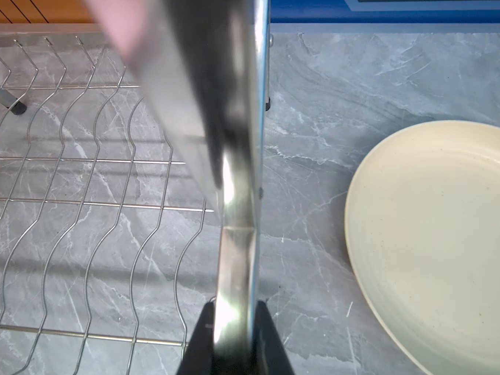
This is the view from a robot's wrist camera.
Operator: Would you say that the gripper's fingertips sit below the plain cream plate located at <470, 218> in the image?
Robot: Yes.
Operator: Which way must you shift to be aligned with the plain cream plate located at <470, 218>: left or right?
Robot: From what I can see, right.
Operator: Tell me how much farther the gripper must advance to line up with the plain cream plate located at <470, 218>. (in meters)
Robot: The plain cream plate located at <470, 218>: 0.105 m.
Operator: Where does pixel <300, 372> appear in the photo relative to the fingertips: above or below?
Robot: In the photo, pixel <300, 372> is below the fingertips.
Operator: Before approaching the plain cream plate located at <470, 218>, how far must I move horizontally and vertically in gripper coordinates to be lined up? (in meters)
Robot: The gripper should go 0.199 m right and 0.038 m down.
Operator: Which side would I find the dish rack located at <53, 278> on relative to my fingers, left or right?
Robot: It's left for the dish rack.
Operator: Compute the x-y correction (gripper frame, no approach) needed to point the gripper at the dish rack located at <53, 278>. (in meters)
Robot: Aligning the claw with the dish rack located at <53, 278> in the gripper frame takes 0.167 m left and 0.099 m down.
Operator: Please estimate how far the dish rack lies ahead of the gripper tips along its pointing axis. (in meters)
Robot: 0.105 m more.
